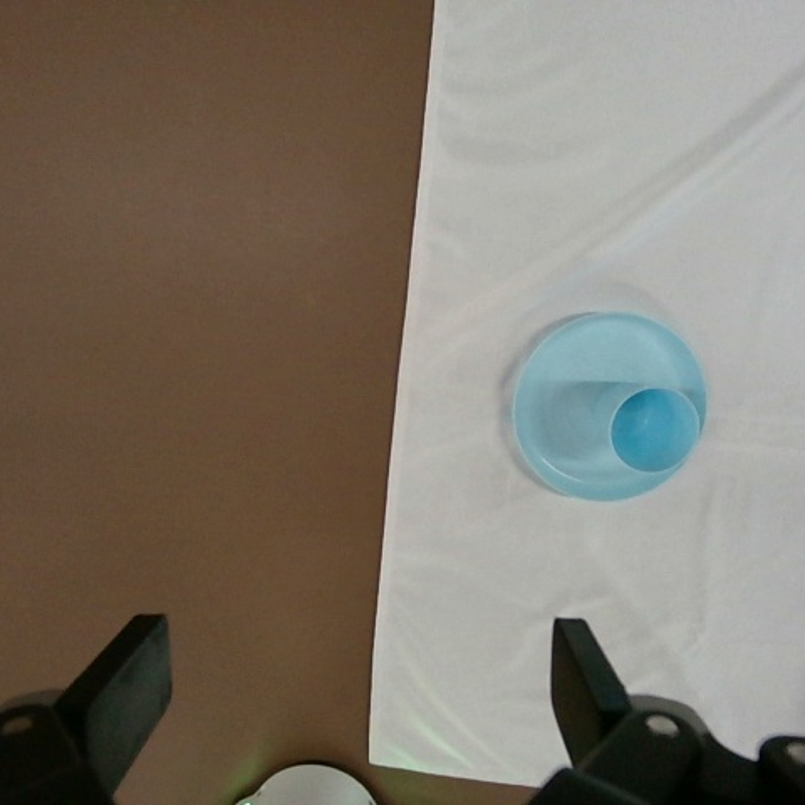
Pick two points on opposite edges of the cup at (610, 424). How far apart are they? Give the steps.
Physical span ≈ 13.8 cm
Edge pixels: (547, 417), (698, 434)
Span in the image = √((698 − 547)² + (434 − 417)²) = 152 px
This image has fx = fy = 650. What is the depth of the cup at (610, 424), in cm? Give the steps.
Depth = focal length × physical span ÷ span in the image = 650 × 13.8 ÷ 152 = 59.0 cm
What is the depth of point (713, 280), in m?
0.613
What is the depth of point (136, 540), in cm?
67.9
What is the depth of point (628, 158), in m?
0.593
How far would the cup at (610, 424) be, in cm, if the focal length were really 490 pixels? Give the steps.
Depth = focal length × physical span ÷ span in the image = 490 × 13.8 ÷ 152 = 44.5 cm
